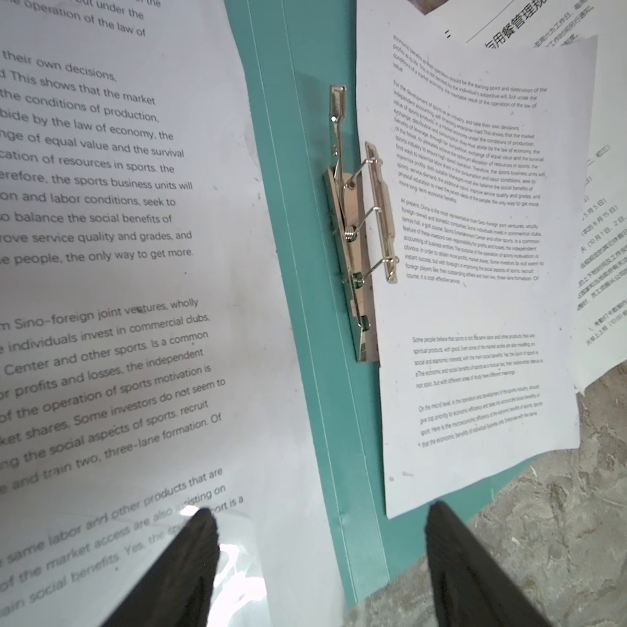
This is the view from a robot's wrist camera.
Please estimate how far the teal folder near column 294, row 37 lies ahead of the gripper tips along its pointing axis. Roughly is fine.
Something like 17 cm.

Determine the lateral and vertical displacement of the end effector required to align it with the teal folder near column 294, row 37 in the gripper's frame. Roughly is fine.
The gripper should go 1 cm to the left and 13 cm up.

